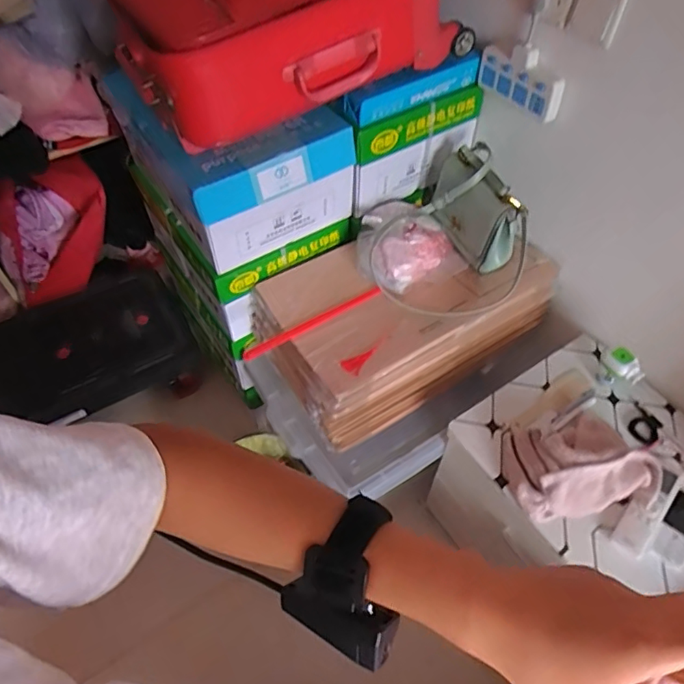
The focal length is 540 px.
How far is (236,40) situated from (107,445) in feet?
2.112

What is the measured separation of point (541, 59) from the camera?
904 millimetres

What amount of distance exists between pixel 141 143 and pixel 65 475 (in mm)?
936

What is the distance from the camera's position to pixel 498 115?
40.43 inches

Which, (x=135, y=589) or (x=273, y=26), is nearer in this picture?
(x=273, y=26)

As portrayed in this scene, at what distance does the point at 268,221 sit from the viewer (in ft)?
3.254

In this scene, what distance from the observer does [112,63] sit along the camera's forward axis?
3.773 feet

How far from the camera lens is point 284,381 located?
117.3 cm

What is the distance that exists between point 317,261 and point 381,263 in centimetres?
15.5

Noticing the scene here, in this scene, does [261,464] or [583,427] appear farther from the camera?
[583,427]

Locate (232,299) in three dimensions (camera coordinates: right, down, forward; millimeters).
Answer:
(-223, -85, 1092)

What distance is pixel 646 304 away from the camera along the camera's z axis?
1.067 m

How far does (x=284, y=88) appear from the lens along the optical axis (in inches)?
32.10

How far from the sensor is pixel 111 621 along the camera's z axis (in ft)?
3.641

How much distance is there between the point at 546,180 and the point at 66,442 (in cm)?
101.2

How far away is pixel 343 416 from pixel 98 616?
2.185 ft

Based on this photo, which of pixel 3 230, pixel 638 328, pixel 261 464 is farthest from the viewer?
pixel 3 230

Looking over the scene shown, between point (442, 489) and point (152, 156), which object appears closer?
point (152, 156)

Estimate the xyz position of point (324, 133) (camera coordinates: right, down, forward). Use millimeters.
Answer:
(-30, -361, 930)

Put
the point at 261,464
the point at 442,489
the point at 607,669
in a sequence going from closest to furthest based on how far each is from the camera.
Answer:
the point at 607,669 → the point at 261,464 → the point at 442,489

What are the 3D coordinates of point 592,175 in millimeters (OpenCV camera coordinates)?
(474, -315, 1017)

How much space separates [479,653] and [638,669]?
72 mm

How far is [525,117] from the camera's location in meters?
0.976
